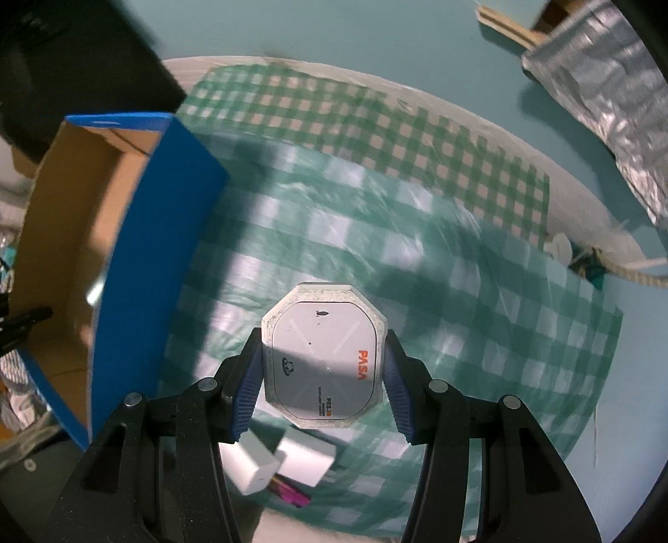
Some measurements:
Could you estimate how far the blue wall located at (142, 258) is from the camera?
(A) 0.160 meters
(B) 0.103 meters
(A) 0.160 meters
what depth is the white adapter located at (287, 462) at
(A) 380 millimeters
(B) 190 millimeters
(B) 190 millimeters
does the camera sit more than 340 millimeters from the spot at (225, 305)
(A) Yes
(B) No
(B) No
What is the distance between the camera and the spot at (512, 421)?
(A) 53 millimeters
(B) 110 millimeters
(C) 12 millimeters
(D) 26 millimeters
(A) 53 millimeters
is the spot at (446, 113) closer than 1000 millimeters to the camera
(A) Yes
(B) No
(A) Yes
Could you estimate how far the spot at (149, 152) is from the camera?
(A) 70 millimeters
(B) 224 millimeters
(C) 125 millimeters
(B) 224 millimeters
